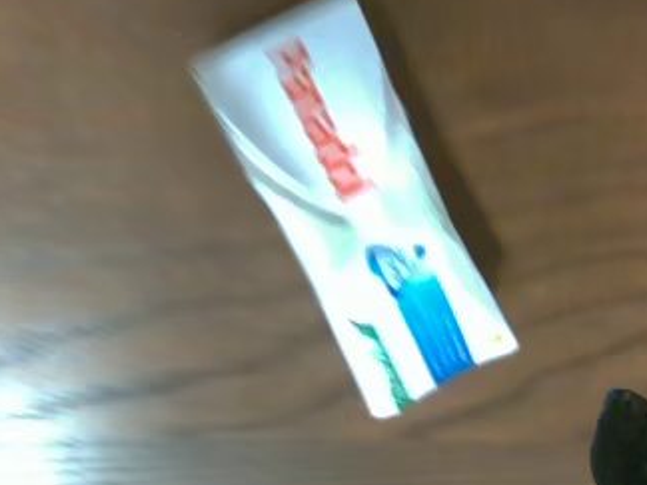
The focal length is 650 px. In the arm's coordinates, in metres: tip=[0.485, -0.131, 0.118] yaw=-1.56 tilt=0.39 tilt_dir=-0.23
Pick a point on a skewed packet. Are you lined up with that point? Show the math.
Skewed packet: at (352, 200)
Spot straight below the gripper: (237, 286)
Error right in the picture ≈ 0.032 m
Error up in the picture ≈ 0.030 m
Picture right, in the arm's axes = (cos(yaw), sin(yaw)) = (cos(-1.56), sin(-1.56)) = (0.011, -1.000)
Picture up, in the arm's axes = (-sin(yaw), cos(yaw)) = (1.000, 0.011)
Move = error right × picture right + error up × picture up = 0.032 × (0.011, -1.000) + 0.030 × (1.000, 0.011) = (0.030, -0.032) m
New position = tip + move = (0.485, -0.131) + (0.030, -0.032) = (0.515, -0.163) m
Length of the move = √(0.030² + (-0.032)²) = 0.044 m
Lined up (within 0.02 m)? 0.044 ≥ 0.02, so no
